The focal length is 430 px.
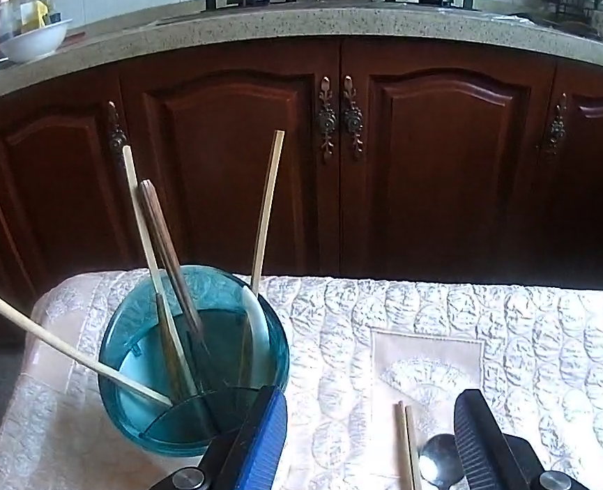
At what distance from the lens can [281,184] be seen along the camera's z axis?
0.812 meters

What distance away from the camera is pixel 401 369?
350mm

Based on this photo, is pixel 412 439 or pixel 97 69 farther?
pixel 97 69

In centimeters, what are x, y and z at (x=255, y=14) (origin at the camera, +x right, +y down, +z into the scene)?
(-8.5, -37.2, 62.0)

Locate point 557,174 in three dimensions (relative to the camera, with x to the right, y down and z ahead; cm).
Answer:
(51.4, -16.0, 76.1)

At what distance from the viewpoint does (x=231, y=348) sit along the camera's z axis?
0.933 feet

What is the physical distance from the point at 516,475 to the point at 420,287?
315 mm

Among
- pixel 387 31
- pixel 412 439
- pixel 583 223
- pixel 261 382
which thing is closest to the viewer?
pixel 261 382

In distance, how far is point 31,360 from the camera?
0.368 m

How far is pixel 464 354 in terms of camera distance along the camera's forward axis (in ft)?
1.134

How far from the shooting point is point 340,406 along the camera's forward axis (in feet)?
1.099

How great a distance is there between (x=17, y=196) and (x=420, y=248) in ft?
2.987

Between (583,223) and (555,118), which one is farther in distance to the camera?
(583,223)

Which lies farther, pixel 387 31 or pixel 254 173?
pixel 254 173

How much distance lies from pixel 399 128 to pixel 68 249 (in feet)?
2.499

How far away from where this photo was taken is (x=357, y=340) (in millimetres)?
365

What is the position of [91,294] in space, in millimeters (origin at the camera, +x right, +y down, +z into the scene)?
(-224, 45, 416)

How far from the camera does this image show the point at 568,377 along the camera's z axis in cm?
31.9

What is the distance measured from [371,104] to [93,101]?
0.514m

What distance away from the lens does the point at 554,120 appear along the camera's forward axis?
698 mm

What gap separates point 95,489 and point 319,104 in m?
0.652

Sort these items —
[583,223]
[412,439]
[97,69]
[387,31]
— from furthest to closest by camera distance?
[583,223]
[97,69]
[387,31]
[412,439]

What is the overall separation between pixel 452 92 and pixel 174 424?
2.243 feet
